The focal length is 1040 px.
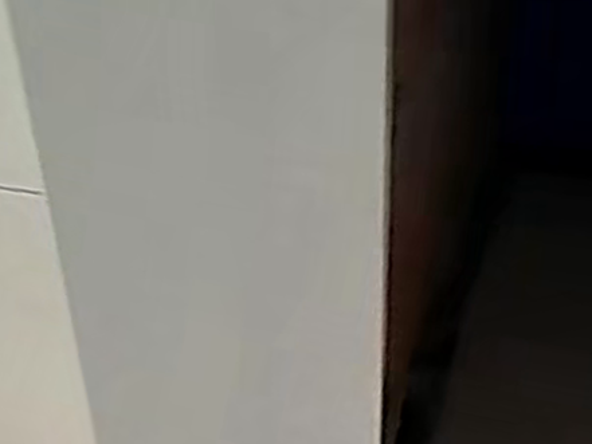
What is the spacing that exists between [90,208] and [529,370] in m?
0.23

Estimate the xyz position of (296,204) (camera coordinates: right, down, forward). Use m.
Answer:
(0.000, -0.004, 0.226)

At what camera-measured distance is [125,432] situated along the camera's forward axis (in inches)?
10.72

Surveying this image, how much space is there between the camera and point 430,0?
30.0cm

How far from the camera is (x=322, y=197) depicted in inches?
8.71

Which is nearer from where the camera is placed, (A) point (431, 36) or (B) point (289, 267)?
(B) point (289, 267)

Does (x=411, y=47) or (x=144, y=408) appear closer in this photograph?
(x=144, y=408)

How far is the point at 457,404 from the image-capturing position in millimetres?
394

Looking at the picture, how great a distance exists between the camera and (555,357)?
416 millimetres

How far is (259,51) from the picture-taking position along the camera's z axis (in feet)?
0.69

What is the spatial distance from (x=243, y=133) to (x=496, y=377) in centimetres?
21.5

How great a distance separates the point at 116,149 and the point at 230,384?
67mm

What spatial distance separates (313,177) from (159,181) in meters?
0.04

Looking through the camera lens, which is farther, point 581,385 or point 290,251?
point 581,385

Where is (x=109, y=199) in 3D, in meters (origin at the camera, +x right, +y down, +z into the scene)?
(-0.043, -0.005, 0.239)

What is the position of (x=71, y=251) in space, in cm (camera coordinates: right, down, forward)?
(-5.4, 0.7, 24.7)

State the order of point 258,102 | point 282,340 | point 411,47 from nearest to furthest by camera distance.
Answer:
point 258,102 < point 282,340 < point 411,47

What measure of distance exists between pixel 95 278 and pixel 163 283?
1.7cm

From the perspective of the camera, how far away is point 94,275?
25.0 centimetres

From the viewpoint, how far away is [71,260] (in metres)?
0.25

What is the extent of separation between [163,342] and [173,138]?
0.06m

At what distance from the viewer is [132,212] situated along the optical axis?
0.24 meters

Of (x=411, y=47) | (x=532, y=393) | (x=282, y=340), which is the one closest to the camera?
(x=282, y=340)
